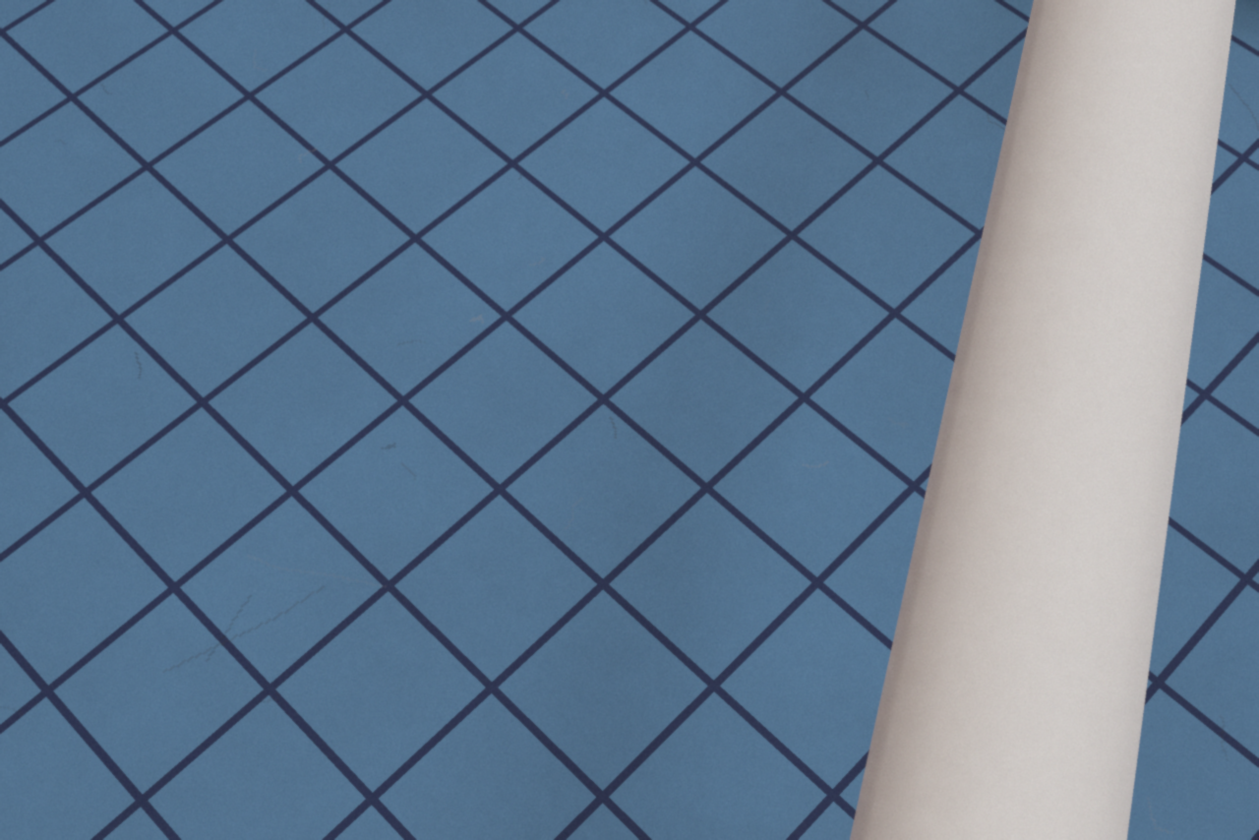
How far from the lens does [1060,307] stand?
112mm

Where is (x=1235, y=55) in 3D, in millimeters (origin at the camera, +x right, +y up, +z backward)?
(164, 99, -411)

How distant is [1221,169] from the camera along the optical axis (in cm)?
39.2

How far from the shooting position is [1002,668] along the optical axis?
0.098 m

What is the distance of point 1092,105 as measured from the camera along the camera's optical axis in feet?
0.401

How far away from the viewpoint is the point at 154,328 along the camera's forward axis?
0.369m

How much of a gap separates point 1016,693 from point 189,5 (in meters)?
0.380

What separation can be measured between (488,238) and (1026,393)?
0.283 m

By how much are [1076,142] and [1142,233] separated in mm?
10

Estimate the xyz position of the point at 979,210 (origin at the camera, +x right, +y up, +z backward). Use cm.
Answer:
(8.9, 5.3, -38.6)

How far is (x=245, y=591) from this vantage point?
0.335m

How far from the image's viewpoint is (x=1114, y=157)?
0.390 feet

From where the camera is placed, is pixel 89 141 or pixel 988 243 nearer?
pixel 988 243

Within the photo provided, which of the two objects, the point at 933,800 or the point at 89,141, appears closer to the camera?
the point at 933,800

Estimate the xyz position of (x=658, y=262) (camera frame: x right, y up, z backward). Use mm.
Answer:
(7, 39, -378)

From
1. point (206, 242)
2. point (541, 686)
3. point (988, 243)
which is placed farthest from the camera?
point (206, 242)

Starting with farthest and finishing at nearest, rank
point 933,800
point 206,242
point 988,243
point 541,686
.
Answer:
point 206,242 > point 541,686 > point 988,243 > point 933,800

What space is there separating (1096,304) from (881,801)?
4.0 cm

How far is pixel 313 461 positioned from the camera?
35.1 centimetres

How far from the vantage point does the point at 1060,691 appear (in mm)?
97

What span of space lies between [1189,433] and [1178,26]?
0.245m

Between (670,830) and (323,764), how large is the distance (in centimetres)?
7.3
